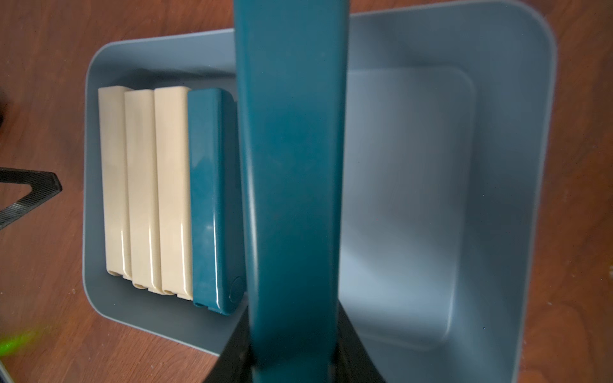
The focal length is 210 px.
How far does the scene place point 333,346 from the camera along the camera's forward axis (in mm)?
68

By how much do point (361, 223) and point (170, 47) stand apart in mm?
171

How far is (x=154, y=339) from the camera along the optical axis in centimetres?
20.8

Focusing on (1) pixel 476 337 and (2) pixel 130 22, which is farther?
(2) pixel 130 22

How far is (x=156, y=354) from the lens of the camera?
20.7 centimetres

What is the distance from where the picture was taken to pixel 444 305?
0.137 meters

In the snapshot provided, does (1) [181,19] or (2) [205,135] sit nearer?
(2) [205,135]

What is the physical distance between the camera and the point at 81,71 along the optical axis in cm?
22.2

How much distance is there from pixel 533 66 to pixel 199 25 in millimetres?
219

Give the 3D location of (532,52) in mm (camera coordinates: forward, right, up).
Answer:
(91, 99, 54)

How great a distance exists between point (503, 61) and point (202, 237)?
0.192 metres

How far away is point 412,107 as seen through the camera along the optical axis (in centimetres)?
13.8

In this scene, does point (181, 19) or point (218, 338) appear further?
point (181, 19)

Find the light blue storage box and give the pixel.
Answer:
(497, 199)

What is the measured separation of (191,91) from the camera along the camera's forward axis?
14.1 cm

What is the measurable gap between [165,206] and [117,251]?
0.062 meters

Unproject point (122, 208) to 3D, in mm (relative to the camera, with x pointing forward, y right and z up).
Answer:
(164, -136, -13)

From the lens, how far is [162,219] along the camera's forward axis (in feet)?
0.503
